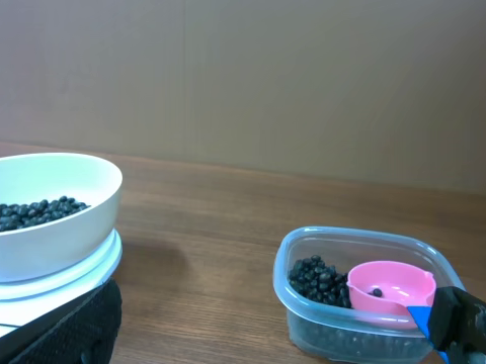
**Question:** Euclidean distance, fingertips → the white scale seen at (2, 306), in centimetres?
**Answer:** roughly 30.5 cm

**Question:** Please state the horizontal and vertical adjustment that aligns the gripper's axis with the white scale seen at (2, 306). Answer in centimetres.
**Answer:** 23.7 cm to the left / 14.0 cm down

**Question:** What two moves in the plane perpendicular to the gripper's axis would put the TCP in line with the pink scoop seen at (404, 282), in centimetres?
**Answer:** 11.7 cm to the right / 14.8 cm down

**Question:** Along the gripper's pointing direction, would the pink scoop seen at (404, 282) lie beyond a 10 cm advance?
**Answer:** yes

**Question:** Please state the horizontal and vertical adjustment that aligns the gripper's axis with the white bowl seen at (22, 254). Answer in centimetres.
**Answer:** 20.4 cm to the left / 8.7 cm down

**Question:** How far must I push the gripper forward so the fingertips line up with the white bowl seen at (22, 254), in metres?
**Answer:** roughly 0.135 m

